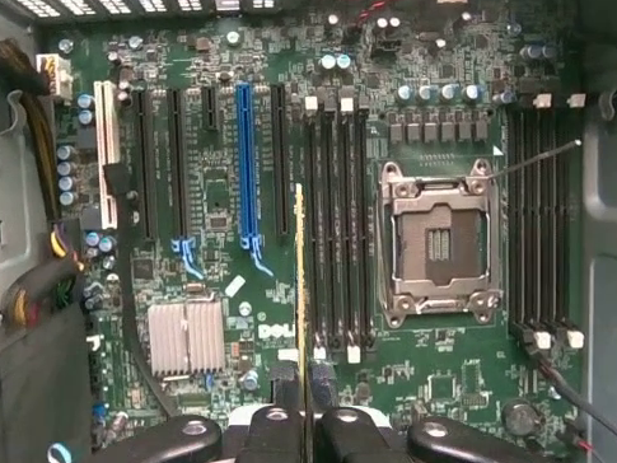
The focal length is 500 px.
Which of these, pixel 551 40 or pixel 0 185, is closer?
pixel 0 185

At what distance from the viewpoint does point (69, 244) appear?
0.861 feet

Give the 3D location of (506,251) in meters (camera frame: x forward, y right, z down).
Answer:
(0.325, 0.124, 0.012)

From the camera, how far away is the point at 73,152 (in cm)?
28.9

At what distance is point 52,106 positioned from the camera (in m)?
0.287

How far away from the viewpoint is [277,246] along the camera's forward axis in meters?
0.310

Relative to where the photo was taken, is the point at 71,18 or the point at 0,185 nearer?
the point at 0,185

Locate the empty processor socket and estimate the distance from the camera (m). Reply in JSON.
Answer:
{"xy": [438, 243], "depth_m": 0.318}

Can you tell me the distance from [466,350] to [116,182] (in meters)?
0.238

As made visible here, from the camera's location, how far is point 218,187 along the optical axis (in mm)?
303

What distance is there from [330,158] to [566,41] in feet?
0.535

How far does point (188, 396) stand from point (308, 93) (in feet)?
0.666

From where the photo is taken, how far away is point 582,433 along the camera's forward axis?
0.336 meters

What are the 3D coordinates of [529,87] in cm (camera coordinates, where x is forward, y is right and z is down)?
(30.9, 13.4, -8.8)

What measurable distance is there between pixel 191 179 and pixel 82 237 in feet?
0.249

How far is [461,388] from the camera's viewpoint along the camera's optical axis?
33.2 cm

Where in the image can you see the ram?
(300, 280)

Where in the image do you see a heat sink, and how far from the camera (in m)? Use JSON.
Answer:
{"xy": [185, 335], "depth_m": 0.303}

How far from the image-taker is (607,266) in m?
0.311

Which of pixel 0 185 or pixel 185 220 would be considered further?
pixel 185 220
